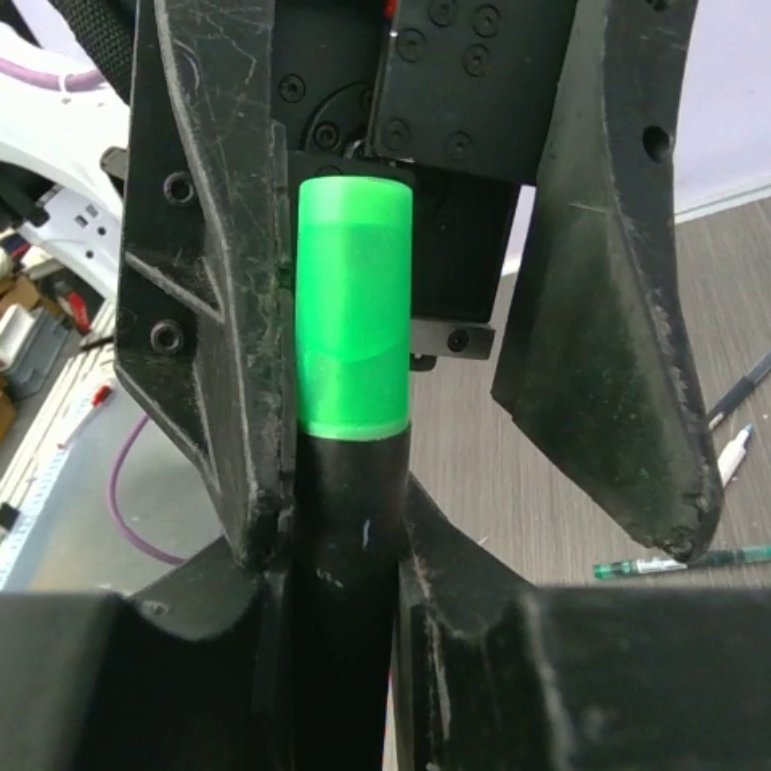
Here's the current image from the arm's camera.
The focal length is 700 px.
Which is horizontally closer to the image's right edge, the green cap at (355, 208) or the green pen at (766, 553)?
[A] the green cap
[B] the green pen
[B]
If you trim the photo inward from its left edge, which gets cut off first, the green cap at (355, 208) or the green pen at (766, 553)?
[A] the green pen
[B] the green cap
[B]
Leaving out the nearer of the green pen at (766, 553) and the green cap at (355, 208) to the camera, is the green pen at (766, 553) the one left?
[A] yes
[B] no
[A]
